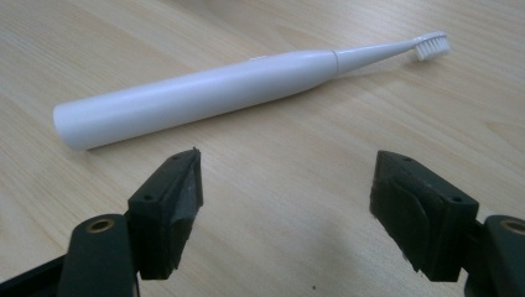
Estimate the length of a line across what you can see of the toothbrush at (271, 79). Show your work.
True span ≈ 24.5 cm
Opposite edges: (57, 131), (446, 38)
Apparent span = √((446 − 57)² + (131 − 38)²) = 400 px
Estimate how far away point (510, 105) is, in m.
0.174
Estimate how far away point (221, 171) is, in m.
0.143
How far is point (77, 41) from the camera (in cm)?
18.4
